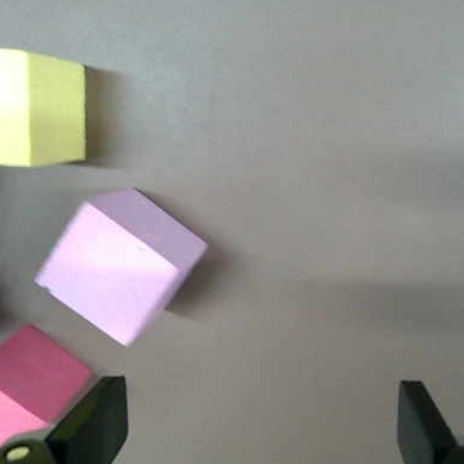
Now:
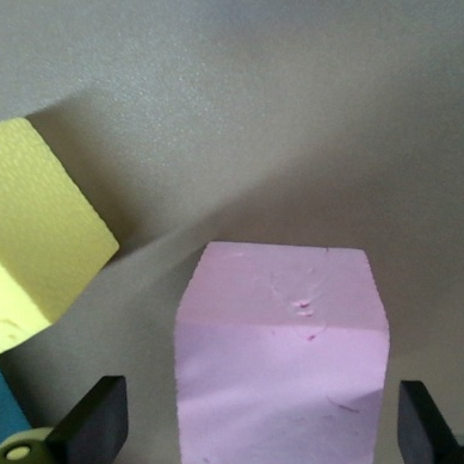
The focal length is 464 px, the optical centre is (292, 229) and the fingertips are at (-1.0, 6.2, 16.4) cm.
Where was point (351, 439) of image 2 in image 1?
[129, 317]
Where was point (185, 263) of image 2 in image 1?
[112, 189]
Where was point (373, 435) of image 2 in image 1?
[141, 321]
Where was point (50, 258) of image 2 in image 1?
[50, 138]
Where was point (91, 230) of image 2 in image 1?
[76, 139]
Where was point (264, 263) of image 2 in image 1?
[150, 212]
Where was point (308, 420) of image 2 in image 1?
[114, 291]
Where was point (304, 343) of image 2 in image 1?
[137, 250]
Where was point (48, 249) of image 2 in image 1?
[51, 134]
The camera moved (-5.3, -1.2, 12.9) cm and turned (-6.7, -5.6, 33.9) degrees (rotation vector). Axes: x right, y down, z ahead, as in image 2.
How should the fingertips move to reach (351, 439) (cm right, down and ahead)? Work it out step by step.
Same point in image 1: (129, 317)
Lens distortion: small
Corrected for the turn = (129, 317) rotated by (6.7, 5.6, -33.9) degrees = (236, 323)
Parallax in y = 323 − 439 = -116 px
Pixels from centre = 323 − 229 = 94 px
Depth = (focal length × move down − pixels from centre × move ahead) / parallax = (464 × (-1.2) − 94 × 12.9) / (-116) = (-556.8 − 1212.6) / (-116) = -1769.4 / (-116) = 15.3 cm
Right of the camera = (x − centre x) × depth / focal length = (351 − 292) × 15.3 / 464 = 1.9 cm
Down from the camera = (y − centre y) × depth / focal length = (439 − 229) × 15.3 / 464 = 6.9 cm
Offset = (right, down, depth) − fingertips = (1.9, 6.9, 15.3) − (-1.0, 6.2, 16.4) = (2.9, 0.7, -1.1) cm
Between the fingers? maybe
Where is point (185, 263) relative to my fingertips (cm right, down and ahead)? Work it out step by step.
Same point in image 1: (112, 189)
Lens distortion: small
Corrected for the turn = (112, 189) rotated by (6.7, 5.6, -33.9) degrees = (152, 231)
Parallax in x = 152 − 185 = -33 px
Pixels from centre = 152 − 292 = -140 px
Depth = (focal length × move right − pixels from centre × move ahead) / parallax = (464 × (-5.3) − (-140) × 12.9) / (-33) = (-2459.2 − (-1806)) / (-33) = -653.2 / (-33) = 19.8 cm
Right of the camera = (x − centre x) × depth / focal length = (185 − 292) × 19.8 / 464 = -4.6 cm
Down from the camera = (y − centre y) × depth / focal length = (263 − 229) × 19.8 / 464 = 1.5 cm
Offset = (right, down, depth) − fingertips = (-4.6, 1.5, 19.8) − (-1.0, 6.2, 16.4) = (-3.6, -4.7, 3.4) cm
Between the fingers? no
